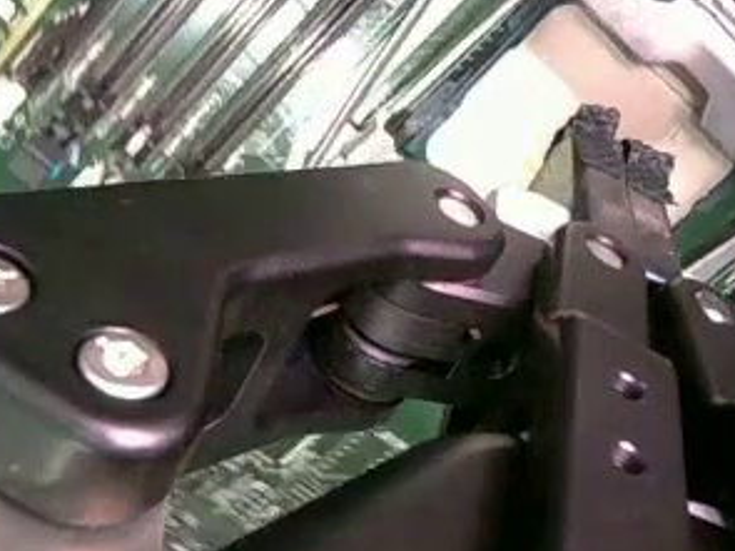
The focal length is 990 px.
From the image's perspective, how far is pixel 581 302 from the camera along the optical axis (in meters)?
0.104

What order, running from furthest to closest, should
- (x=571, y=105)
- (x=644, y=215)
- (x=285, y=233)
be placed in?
1. (x=571, y=105)
2. (x=644, y=215)
3. (x=285, y=233)

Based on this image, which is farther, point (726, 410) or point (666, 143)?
point (666, 143)

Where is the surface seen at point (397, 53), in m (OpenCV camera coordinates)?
(0.005, -0.038, 0.170)

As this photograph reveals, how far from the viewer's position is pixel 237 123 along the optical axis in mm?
181

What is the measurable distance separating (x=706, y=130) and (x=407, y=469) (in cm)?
10.4

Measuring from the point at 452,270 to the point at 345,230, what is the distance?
0.014m

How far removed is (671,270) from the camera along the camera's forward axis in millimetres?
126

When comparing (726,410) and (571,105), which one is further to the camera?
(571,105)

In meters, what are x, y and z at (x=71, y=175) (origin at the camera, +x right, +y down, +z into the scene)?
(-0.050, -0.017, 0.179)

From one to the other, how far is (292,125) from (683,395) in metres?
0.097

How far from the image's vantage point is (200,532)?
23.9 centimetres

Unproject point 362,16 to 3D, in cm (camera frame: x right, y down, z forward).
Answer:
(-0.1, -4.4, 16.8)

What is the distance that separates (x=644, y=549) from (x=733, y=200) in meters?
0.118

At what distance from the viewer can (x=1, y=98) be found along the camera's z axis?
0.167 meters

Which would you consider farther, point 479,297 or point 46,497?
point 479,297

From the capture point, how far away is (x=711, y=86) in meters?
0.152

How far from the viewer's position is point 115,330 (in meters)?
0.076

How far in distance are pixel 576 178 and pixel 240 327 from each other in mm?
69

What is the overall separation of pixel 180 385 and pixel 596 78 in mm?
108

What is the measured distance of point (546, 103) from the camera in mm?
165

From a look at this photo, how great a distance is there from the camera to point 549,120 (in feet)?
0.546

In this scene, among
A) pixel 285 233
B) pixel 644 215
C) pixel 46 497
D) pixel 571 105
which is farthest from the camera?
pixel 571 105
